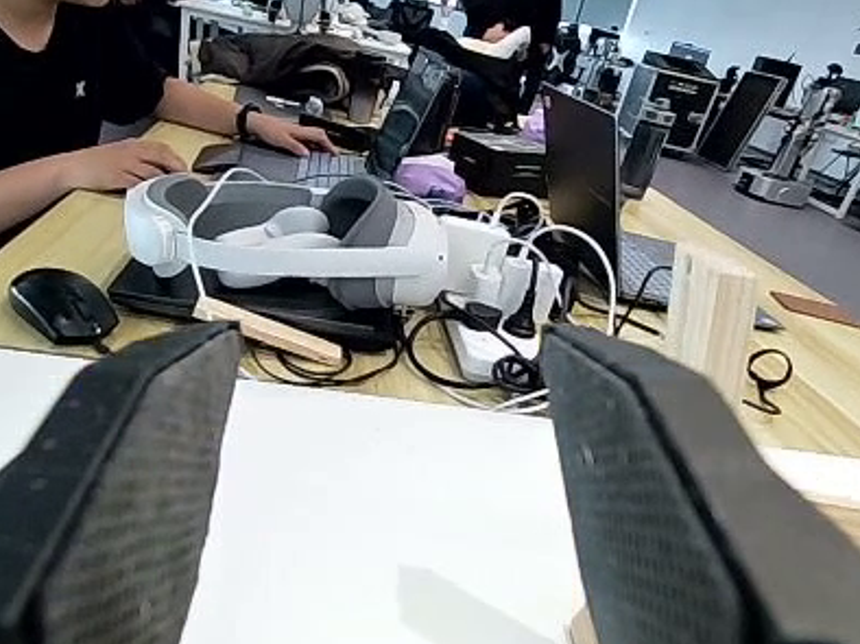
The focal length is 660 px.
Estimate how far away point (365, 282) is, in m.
0.598
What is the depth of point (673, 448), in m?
0.064
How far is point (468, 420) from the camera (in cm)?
54.1
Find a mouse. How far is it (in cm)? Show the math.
Pixel: (60, 304)
Endpoints: (38, 330), (88, 280)
Apparent span = sqrt((88 - 38)**2 + (330 - 280)**2) = 71 px
Physical span ~ 6.0 cm
Depth = focal length * physical span / apparent span = 660 * 6.0 / 71 = 55.8 cm
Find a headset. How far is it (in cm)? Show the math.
Pixel: (380, 249)
Endpoints: (128, 235), (495, 248)
Apparent span = sqrt((495 - 128)**2 + (248 - 235)**2) = 367 px
Physical span ~ 35.0 cm
Depth = focal length * physical span / apparent span = 660 * 35.0 / 367 = 62.9 cm
